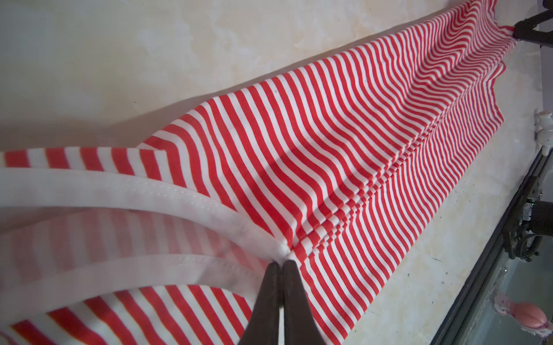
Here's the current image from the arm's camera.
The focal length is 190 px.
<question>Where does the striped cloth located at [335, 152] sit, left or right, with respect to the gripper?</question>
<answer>right</answer>
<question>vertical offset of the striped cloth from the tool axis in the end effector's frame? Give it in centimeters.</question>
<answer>up by 3.0 cm</answer>
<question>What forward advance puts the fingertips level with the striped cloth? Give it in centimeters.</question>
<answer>7.8 cm</answer>
